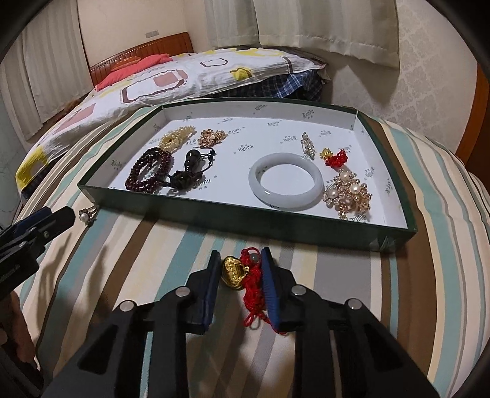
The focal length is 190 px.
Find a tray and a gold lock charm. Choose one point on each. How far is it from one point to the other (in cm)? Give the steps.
Tray: at (261, 127), depth ~ 24.3 cm
Gold lock charm: at (233, 271), depth ~ 11.7 cm
Gap across the image ~ 15.8 cm
Depth gap = 24.3 - 11.7 = 12.6 cm
Total distance = sqrt(gap across the image**2 + depth gap**2) = sqrt(15.8**2 + 12.6**2) = 20.2 cm
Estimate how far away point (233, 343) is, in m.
0.093
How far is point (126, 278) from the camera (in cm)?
12.4
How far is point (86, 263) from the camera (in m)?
0.133
